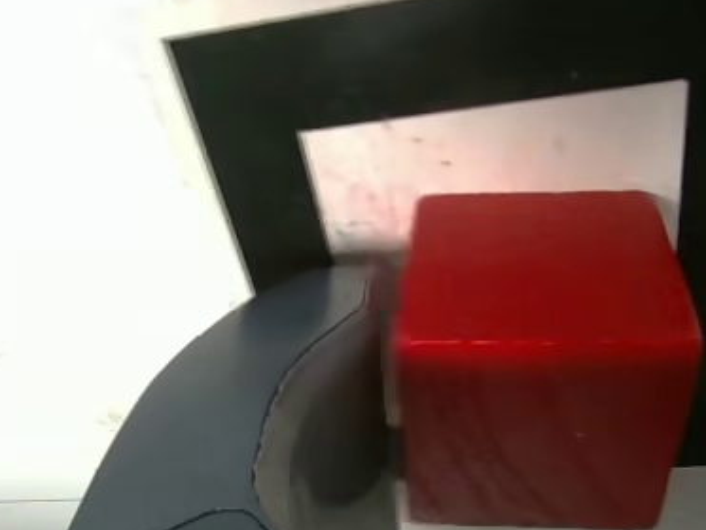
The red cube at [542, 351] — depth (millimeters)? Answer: ~94 mm
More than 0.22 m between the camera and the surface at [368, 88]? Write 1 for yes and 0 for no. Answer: 0
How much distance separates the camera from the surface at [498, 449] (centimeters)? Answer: ~10.4 cm
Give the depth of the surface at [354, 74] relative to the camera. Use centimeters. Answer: ~12.0 cm
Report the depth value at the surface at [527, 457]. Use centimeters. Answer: ~10.4 cm
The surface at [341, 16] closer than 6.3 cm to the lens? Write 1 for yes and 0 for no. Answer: 0
